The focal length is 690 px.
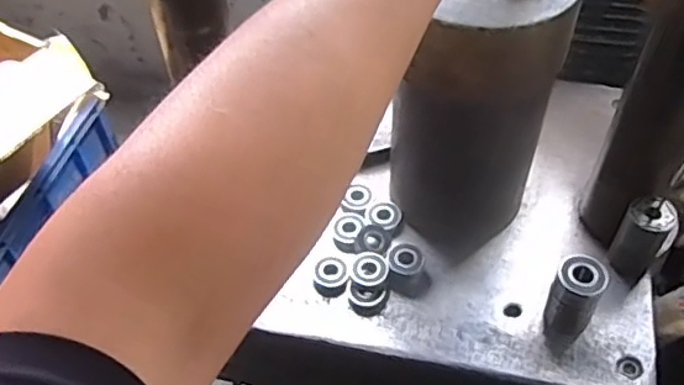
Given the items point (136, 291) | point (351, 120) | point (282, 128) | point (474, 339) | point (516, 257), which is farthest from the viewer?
point (516, 257)

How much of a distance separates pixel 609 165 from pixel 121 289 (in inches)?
19.10

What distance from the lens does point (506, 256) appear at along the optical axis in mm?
655

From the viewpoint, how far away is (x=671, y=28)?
19.38 inches

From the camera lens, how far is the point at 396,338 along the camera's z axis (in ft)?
1.948

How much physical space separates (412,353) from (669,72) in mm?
302

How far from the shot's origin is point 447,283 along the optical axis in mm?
622

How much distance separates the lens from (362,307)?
0.606 m

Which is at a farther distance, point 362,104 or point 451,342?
point 451,342

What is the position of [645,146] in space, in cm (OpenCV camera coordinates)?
(24.8, -3.8, 56.3)

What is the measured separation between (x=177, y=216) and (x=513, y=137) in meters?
0.402

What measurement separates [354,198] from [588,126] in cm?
26.9

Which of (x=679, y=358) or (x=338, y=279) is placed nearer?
(x=338, y=279)

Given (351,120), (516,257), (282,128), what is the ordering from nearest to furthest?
(282,128) → (351,120) → (516,257)

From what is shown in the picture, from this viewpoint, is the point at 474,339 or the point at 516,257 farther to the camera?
the point at 516,257

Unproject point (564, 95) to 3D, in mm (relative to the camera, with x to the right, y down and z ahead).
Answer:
(244, -106, 754)

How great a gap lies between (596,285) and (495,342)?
97mm

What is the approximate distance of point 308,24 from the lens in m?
0.303

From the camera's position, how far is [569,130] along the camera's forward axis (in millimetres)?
740

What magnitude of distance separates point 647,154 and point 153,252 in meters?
0.459

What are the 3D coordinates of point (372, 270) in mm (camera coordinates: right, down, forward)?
(27, 70, 613)

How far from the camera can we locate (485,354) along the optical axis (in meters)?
0.579

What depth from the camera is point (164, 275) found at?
0.791 feet
